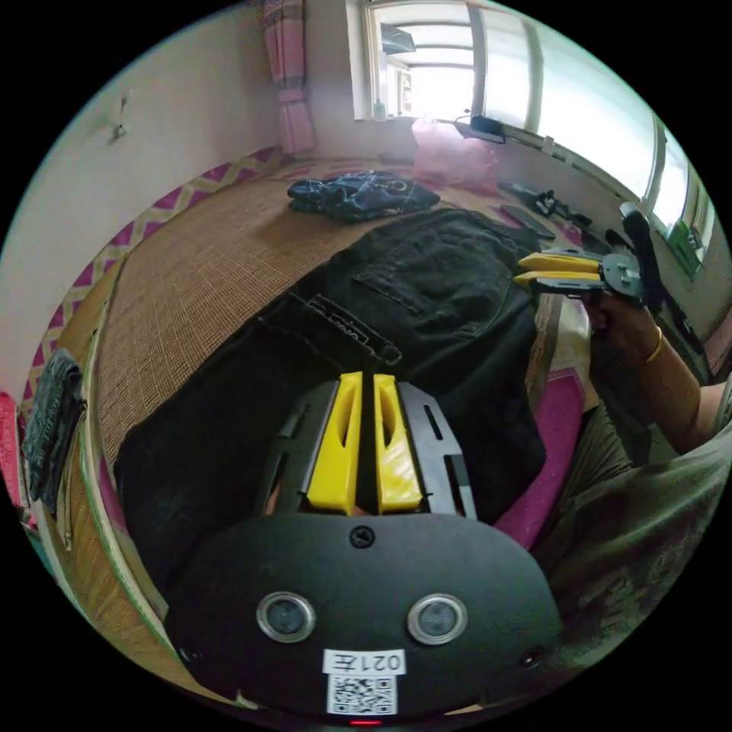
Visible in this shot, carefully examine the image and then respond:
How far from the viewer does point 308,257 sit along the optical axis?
12.21 inches

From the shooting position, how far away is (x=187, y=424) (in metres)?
0.180

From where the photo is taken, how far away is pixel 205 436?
17.6 centimetres

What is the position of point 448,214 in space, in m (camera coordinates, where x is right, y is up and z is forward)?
(0.160, 0.318, 0.349)

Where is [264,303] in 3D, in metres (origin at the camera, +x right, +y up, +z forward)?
(-0.141, 0.093, 0.261)

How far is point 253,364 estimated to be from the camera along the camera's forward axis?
8.21 inches

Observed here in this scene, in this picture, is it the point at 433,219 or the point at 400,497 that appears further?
the point at 433,219

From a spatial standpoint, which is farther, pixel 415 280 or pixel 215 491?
pixel 415 280

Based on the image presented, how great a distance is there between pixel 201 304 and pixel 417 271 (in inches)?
13.28

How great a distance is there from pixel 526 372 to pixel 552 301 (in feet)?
0.544

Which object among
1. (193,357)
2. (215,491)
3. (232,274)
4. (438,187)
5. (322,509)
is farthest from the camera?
(438,187)

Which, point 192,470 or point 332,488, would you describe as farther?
point 192,470

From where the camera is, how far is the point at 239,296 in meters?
0.275

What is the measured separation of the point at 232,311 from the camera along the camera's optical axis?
260mm

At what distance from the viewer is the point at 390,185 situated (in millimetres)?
381

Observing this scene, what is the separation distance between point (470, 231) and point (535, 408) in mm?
324

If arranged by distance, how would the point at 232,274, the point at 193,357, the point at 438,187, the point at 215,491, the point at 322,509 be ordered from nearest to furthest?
the point at 322,509 < the point at 215,491 < the point at 193,357 < the point at 232,274 < the point at 438,187

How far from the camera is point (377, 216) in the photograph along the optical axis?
1.206 feet

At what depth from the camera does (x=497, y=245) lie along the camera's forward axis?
0.977 ft

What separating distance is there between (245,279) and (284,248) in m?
0.093

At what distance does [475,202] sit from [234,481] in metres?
0.774

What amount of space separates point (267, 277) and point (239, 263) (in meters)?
0.103

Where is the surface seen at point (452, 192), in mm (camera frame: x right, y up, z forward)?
(251, 545, 486)
